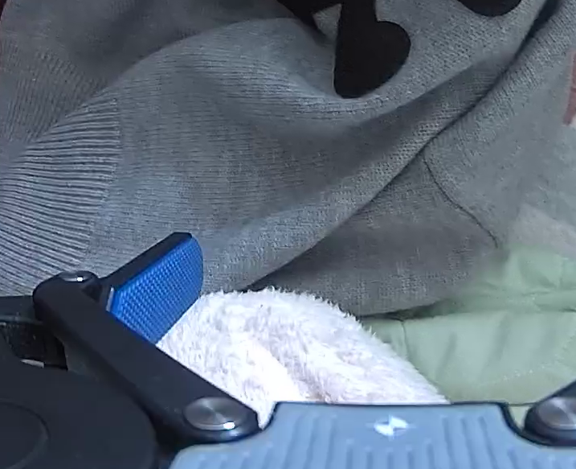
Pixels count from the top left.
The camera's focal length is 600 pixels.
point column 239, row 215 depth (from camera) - 28 centimetres
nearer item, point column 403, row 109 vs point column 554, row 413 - point column 554, row 413
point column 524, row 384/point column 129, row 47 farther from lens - point column 129, row 47
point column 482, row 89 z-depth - 23 centimetres
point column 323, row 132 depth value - 25 centimetres
